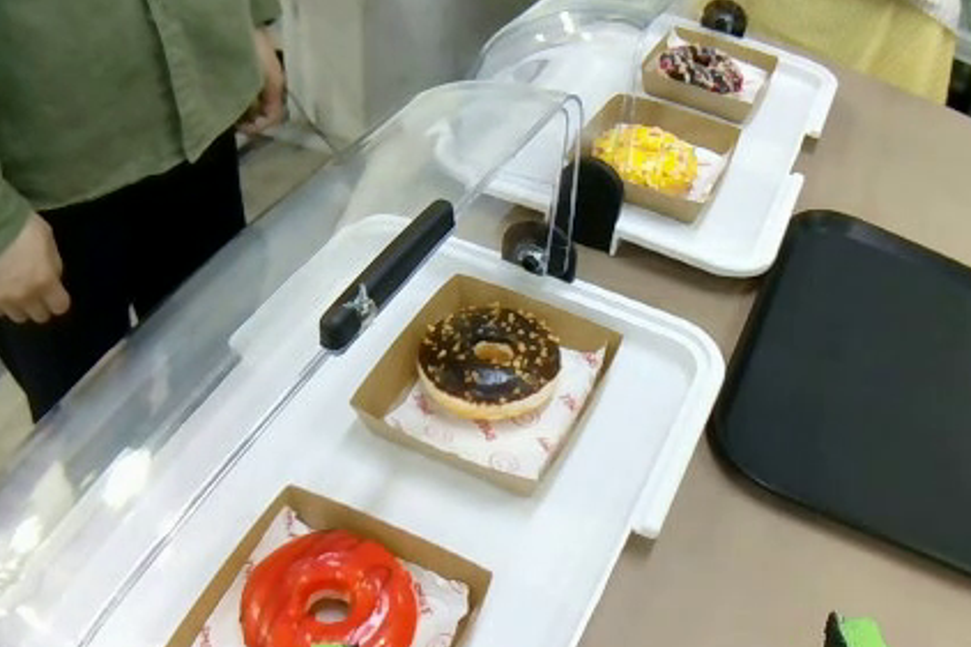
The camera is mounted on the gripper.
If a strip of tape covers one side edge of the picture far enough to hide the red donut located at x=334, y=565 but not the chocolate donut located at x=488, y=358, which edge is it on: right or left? left
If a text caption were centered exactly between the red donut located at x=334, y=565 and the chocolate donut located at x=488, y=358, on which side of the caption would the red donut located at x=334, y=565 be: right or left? left
